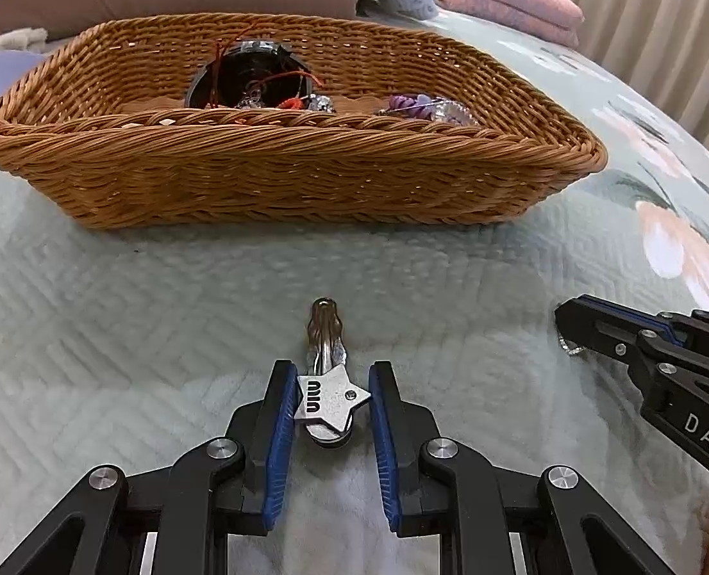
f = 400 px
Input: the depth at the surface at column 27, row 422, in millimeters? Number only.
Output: 92
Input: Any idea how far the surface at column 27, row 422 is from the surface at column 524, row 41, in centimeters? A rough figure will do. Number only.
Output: 122
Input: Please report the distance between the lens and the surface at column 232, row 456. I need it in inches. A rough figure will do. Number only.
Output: 3
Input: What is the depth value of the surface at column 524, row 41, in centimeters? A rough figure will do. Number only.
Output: 88
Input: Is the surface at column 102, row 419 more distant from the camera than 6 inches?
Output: No
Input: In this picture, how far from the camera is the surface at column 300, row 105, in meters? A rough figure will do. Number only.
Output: 0.16
